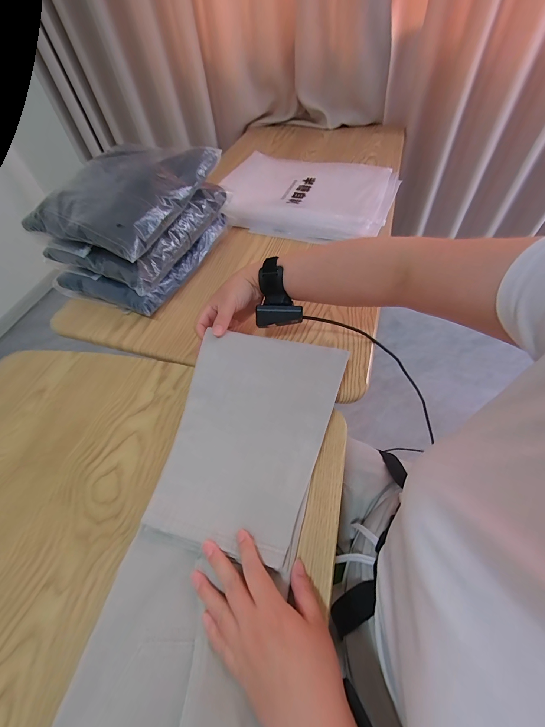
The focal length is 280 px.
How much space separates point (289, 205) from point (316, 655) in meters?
0.76

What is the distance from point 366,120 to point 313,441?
4.239 ft

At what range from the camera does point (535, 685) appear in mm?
130

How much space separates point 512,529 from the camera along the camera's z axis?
0.16 m

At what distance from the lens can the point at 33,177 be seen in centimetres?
151.4

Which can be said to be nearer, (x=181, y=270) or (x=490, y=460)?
(x=490, y=460)

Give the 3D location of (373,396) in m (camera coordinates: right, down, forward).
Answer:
(0.425, 0.138, 1.172)

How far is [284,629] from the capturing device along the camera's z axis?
226 millimetres

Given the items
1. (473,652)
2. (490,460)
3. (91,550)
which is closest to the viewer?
(473,652)

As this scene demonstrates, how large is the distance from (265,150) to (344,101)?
13.56 inches

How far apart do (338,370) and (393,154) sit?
931 mm

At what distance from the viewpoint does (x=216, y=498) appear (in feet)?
1.02

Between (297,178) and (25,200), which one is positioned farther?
(25,200)

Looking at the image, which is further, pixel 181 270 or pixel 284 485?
pixel 181 270

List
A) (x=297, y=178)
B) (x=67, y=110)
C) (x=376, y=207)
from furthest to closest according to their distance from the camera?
(x=67, y=110) → (x=297, y=178) → (x=376, y=207)

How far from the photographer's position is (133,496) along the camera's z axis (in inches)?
13.42

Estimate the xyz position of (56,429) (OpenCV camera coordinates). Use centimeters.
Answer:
(-31.1, 9.5, 40.1)

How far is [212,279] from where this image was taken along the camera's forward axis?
56.8 centimetres

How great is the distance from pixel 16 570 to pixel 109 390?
0.23 meters

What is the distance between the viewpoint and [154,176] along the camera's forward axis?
0.46 meters

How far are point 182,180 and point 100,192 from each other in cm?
12.8

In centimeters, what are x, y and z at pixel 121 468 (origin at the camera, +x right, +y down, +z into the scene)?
(-19.7, 13.6, 36.1)

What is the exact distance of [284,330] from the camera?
466 millimetres
